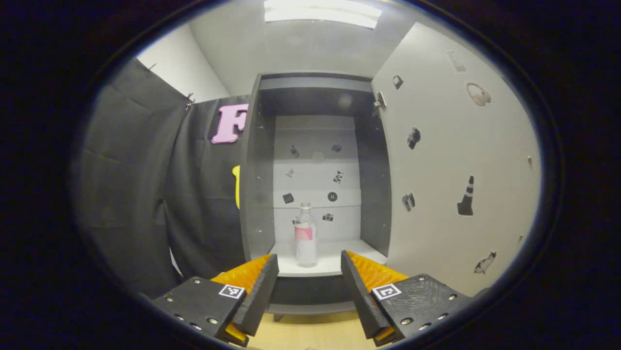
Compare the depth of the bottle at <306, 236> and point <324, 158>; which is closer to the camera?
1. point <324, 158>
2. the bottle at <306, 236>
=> 2. the bottle at <306, 236>
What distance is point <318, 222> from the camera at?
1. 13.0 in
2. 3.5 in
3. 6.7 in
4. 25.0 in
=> 4. 25.0 in
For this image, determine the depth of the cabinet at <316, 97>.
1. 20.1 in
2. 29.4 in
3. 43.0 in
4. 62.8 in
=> 1. 20.1 in
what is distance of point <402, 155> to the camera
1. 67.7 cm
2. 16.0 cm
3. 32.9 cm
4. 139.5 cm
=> 3. 32.9 cm
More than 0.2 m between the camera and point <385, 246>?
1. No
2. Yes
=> 2. Yes
